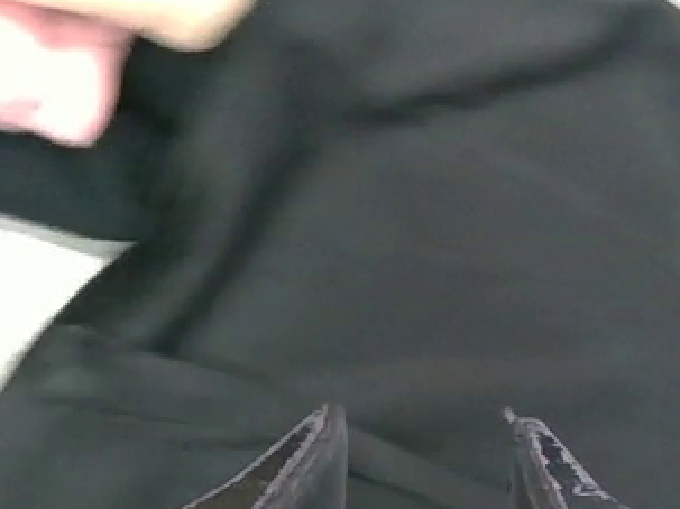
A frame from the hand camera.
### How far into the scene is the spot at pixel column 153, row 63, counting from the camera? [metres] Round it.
0.25 m

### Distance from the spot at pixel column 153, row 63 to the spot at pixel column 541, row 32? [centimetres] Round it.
15 cm

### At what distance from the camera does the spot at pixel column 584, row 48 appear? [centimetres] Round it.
33 cm

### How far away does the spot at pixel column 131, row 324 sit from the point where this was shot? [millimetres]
270 mm

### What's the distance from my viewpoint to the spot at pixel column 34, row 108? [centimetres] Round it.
22 cm

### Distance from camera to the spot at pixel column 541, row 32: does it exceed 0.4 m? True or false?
false

